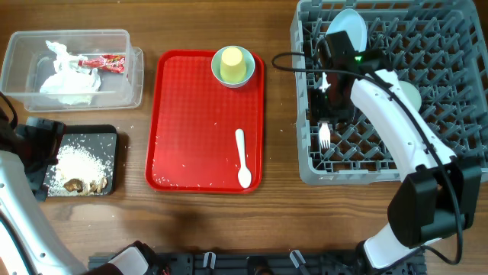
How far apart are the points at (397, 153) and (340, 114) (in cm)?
24.6
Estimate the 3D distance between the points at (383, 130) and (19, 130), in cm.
58.4
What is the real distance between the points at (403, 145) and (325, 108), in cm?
26.7
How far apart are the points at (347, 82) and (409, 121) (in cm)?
12.5
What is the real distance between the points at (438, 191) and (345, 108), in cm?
24.9
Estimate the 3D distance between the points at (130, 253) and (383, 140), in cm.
48.6
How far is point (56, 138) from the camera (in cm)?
59.1
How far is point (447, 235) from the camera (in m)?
0.472
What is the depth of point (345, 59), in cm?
56.0
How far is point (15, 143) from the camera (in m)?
0.462
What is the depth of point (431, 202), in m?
0.433
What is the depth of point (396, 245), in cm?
55.4
